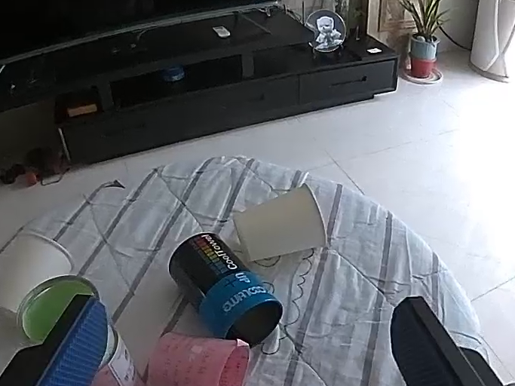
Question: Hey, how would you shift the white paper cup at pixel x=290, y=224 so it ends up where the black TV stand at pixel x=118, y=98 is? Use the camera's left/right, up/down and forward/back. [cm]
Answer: 56.3 left; 39.1 up; 134.9 forward

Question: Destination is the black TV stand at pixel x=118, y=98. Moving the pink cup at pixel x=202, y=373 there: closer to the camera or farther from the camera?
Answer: farther

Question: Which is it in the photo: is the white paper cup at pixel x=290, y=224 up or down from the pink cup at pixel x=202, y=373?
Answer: up

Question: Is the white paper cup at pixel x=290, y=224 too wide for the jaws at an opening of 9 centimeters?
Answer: No

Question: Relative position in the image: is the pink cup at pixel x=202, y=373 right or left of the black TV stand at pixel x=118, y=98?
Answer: right

